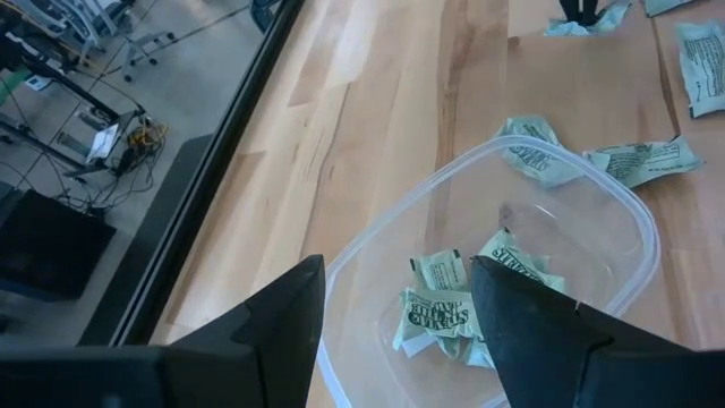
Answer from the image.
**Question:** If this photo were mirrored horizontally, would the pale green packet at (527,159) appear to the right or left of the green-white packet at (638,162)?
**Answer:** right

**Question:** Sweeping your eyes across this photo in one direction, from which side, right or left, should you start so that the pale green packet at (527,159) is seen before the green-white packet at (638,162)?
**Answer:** left

